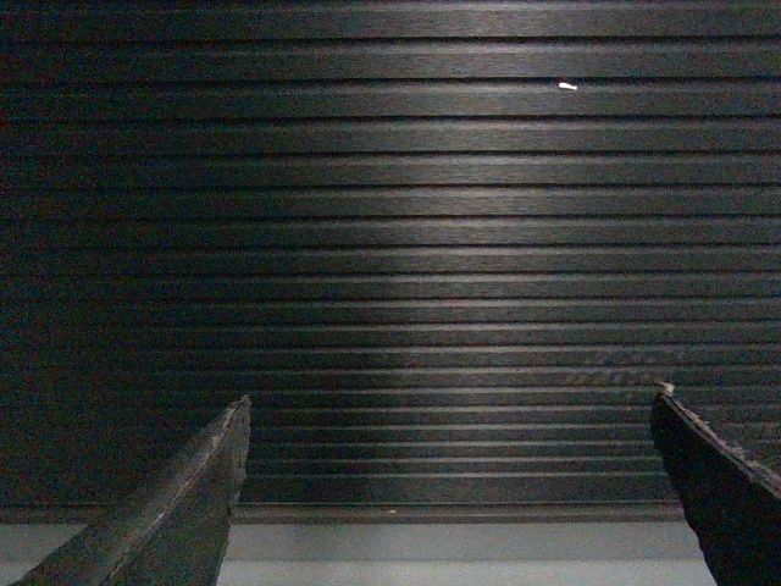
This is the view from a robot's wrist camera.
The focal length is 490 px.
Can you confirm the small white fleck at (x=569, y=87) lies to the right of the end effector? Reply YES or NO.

YES

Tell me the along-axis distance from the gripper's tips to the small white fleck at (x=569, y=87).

Estimated 0.254 m.

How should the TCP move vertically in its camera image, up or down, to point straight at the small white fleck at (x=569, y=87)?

Go up to aim at the small white fleck at (x=569, y=87).

